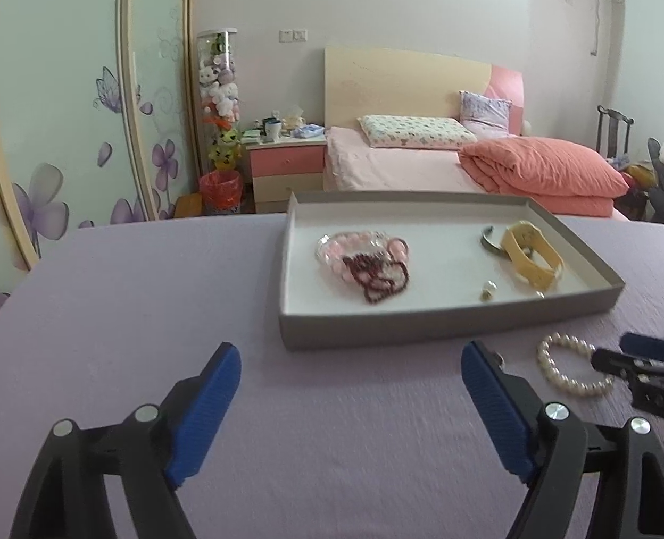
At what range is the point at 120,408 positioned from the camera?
0.587ft

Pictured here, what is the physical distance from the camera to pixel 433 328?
0.222 metres

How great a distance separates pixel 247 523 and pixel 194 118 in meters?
2.248

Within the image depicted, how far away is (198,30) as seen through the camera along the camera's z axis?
1.554 meters

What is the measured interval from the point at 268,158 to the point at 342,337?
1768 mm

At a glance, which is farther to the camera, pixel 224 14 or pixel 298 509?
pixel 224 14

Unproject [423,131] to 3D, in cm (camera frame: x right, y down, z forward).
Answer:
(51.2, -79.1, 169.4)

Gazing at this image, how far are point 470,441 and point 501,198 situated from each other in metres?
0.336

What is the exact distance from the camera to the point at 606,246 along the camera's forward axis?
1.153 feet

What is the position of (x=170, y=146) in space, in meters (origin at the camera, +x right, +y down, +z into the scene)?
(-0.907, -0.671, 1.568)

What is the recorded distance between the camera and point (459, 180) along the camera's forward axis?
133.5 cm

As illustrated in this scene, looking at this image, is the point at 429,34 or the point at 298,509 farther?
the point at 429,34

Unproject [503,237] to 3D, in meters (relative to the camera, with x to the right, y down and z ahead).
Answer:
(0.183, -0.034, 0.314)

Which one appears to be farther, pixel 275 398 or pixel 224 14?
pixel 224 14

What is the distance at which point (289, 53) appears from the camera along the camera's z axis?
68.55 inches

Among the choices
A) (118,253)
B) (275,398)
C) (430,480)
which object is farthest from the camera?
(118,253)

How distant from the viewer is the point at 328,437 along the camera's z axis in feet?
0.571

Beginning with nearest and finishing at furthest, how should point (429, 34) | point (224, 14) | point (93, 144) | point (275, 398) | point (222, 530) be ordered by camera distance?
point (222, 530) < point (275, 398) < point (93, 144) < point (224, 14) < point (429, 34)

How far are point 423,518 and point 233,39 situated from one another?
7.272 feet

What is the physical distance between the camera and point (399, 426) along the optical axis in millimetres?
179

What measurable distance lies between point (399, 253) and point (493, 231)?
0.148m

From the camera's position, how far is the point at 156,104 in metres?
1.339

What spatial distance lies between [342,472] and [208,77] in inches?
80.14
